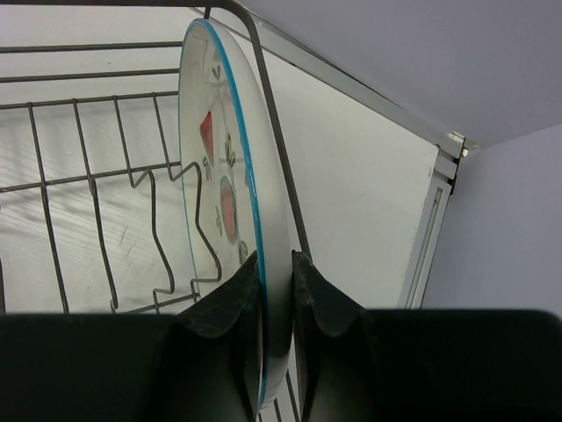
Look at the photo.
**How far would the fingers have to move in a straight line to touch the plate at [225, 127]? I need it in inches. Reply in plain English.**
The straight-line distance between the gripper tips and the plate is 2.9in.

